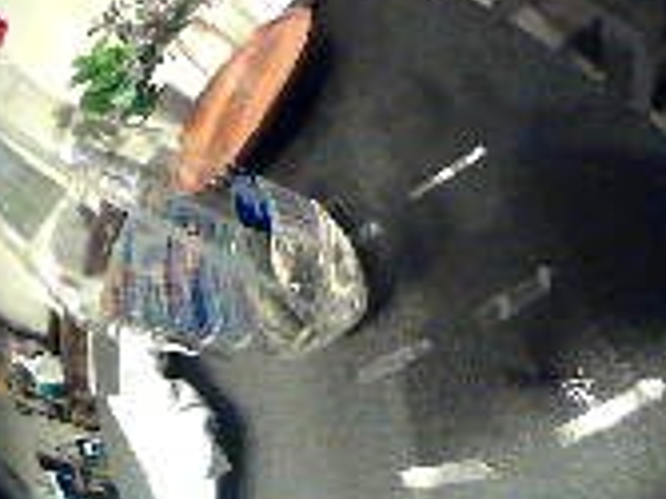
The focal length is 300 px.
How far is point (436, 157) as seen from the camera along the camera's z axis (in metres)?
0.16

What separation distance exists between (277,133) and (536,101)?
0.25 meters

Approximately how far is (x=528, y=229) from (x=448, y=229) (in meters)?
0.04

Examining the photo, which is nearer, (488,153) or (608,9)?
(488,153)

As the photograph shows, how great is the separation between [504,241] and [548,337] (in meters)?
0.05

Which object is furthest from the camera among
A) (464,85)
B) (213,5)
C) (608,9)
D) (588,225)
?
(213,5)

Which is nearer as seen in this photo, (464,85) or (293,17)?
(464,85)

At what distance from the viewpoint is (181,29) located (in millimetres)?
358

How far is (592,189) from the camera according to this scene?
0.10 m

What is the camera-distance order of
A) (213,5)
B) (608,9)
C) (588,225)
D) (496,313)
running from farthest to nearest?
1. (213,5)
2. (608,9)
3. (496,313)
4. (588,225)

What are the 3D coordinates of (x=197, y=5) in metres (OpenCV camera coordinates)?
(-0.248, -0.347, 0.366)

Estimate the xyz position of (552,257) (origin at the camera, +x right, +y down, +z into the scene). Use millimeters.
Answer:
(92, 9, 108)

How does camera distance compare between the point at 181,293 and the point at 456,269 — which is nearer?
the point at 181,293

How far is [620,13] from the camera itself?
17.7 cm

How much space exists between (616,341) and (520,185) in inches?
3.31

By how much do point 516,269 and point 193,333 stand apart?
135 mm

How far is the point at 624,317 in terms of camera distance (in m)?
0.08

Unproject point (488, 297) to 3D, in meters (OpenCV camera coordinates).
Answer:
(0.068, 0.025, 0.127)

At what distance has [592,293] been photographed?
9.5cm

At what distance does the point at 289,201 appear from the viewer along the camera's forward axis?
15.8 centimetres

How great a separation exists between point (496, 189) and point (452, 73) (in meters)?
0.10

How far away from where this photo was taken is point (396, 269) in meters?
0.17

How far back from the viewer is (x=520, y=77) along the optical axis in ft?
0.42
